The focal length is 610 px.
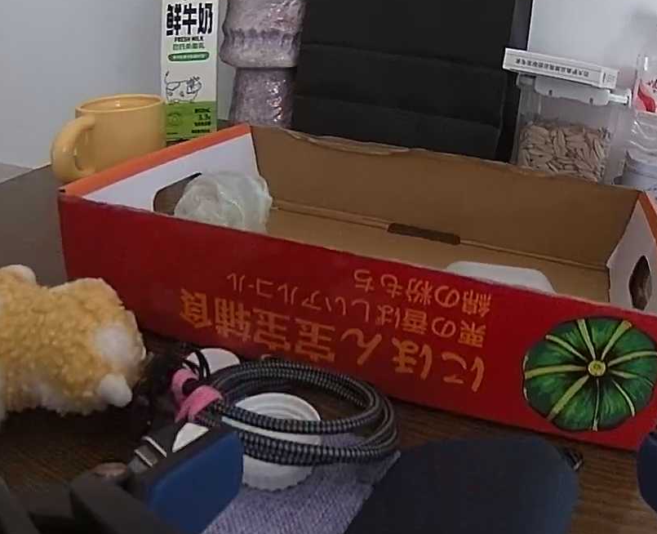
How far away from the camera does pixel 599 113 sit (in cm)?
56.4

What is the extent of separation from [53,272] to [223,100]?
505mm

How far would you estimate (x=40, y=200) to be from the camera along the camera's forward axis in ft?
1.763

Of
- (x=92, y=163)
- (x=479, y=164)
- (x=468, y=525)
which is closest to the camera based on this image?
(x=468, y=525)

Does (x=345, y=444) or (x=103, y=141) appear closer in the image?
(x=345, y=444)

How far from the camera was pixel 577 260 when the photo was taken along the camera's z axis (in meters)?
0.435

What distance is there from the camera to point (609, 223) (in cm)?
41.6

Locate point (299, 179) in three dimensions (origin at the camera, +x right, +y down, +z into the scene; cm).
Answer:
(-2.5, -7.3, 50.4)

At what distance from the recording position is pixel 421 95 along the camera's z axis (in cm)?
64.9

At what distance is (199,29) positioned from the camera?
27.43 inches

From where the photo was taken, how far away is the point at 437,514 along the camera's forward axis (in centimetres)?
17.2

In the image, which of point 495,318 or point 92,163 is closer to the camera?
point 495,318

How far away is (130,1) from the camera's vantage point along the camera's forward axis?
0.921m

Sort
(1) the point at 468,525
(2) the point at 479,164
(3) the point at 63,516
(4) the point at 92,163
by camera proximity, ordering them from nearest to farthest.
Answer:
1. (3) the point at 63,516
2. (1) the point at 468,525
3. (2) the point at 479,164
4. (4) the point at 92,163

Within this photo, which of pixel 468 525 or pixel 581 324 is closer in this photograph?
pixel 468 525

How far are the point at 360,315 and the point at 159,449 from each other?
0.346 ft

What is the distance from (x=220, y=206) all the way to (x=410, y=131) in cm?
34.6

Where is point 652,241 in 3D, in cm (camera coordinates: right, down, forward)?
(19.4, -1.7, 33.0)

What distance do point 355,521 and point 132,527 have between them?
0.127 meters

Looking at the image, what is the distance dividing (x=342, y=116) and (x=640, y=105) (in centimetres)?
34.3

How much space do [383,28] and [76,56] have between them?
0.662 metres

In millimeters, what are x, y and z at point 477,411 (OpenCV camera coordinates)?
(66, 65, 262)

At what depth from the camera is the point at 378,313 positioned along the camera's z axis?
0.260m
